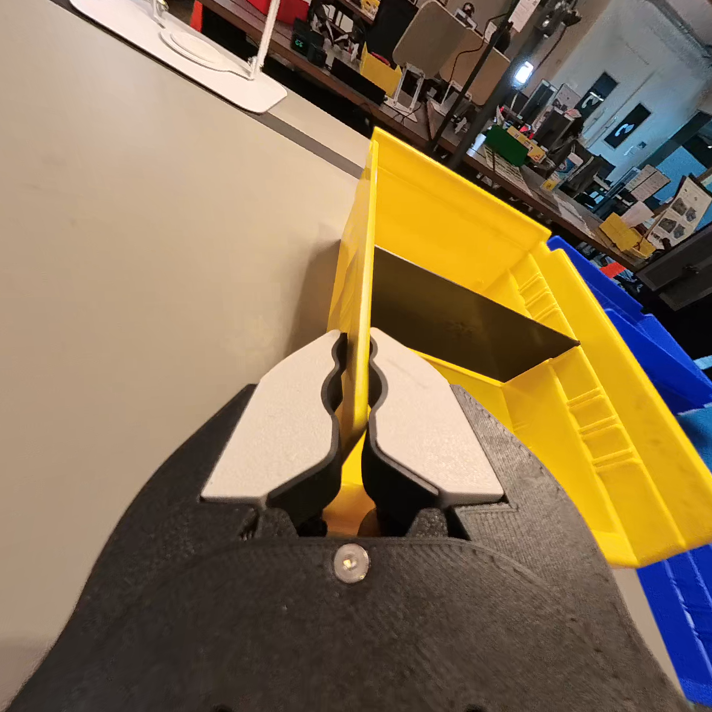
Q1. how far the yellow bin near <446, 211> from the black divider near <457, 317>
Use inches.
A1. 5.3 in

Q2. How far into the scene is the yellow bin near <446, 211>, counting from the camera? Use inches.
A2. 11.9 in

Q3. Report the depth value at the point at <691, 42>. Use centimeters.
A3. 485.2 cm

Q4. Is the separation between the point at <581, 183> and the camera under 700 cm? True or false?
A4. true

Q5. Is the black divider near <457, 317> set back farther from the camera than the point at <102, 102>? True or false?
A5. false

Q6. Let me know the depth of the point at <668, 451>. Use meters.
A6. 0.179 m

